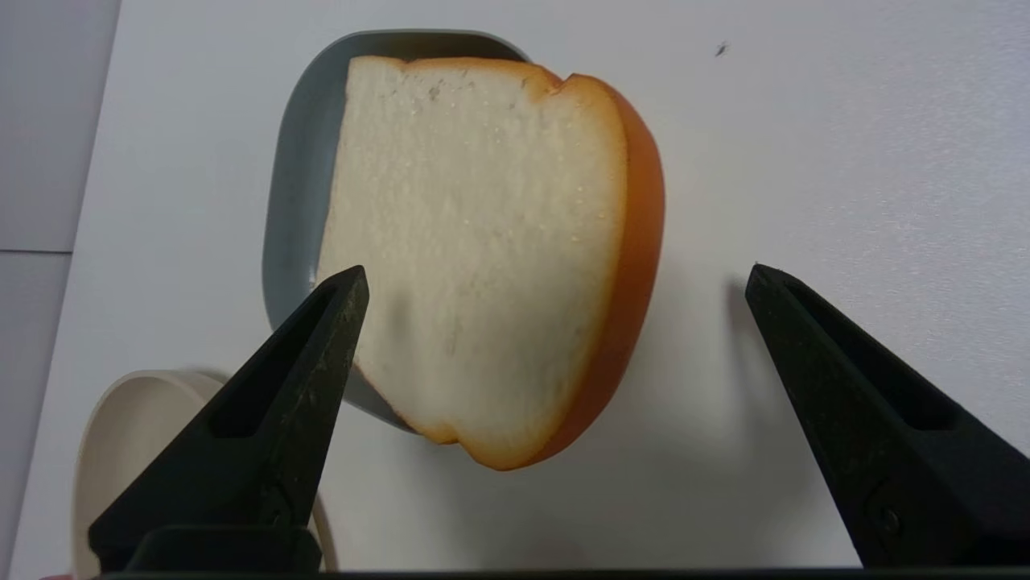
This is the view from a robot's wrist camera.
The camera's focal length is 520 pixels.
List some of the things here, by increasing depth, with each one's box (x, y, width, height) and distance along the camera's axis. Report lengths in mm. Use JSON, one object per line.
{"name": "white bread slice", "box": [317, 56, 347, 414], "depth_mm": 134}
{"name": "gray plate", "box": [262, 31, 266, 399], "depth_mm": 213}
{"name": "beige cup", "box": [72, 371, 151, 209], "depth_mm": 304}

